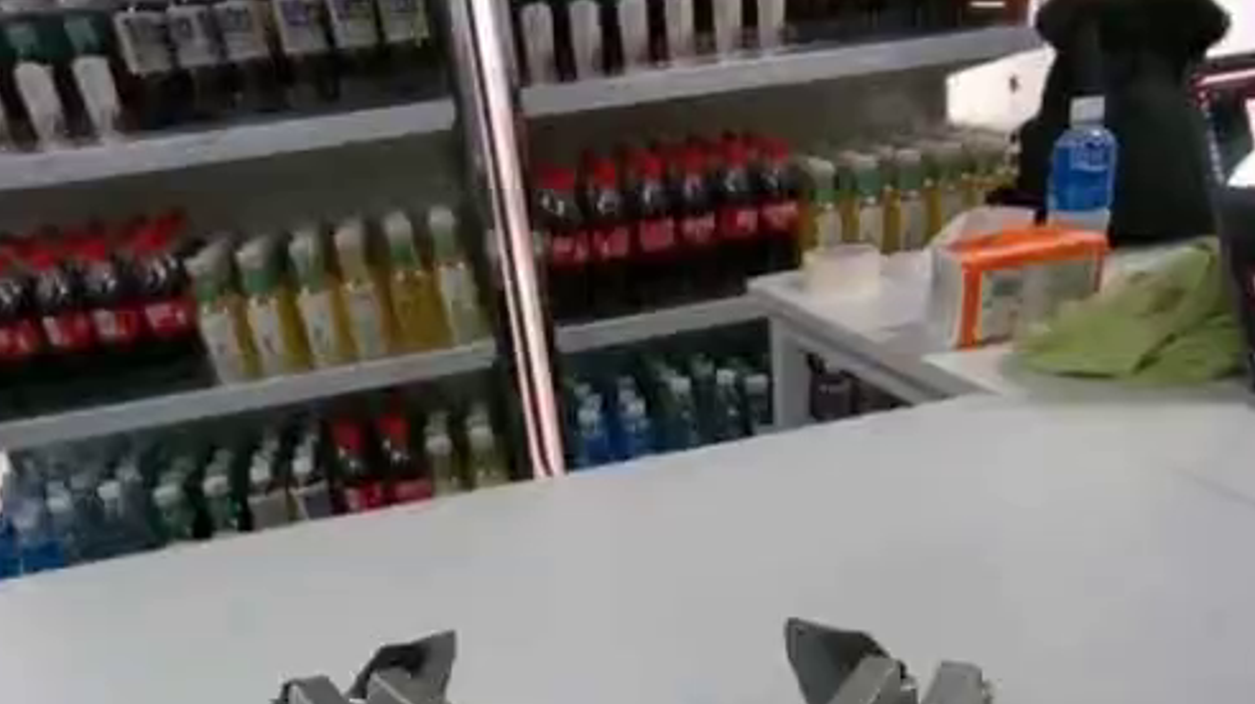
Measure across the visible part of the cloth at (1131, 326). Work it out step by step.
Actual size ≈ 9.4 cm
Edges: (1110, 283), (1160, 383)
Size in the image = sqrt((1160 - 1110)^2 + (383 - 283)^2) = 112 px
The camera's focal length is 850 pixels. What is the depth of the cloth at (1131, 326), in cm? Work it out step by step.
Distance from the camera = focal length * actual size / size in the image = 850 * 9.4 / 112 = 71.3 cm
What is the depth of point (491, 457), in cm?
141.1
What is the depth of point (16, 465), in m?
1.515
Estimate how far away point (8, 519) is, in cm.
134.0
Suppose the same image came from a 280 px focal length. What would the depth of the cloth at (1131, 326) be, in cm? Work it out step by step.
Distance from the camera = focal length * actual size / size in the image = 280 * 9.4 / 112 = 23.5 cm
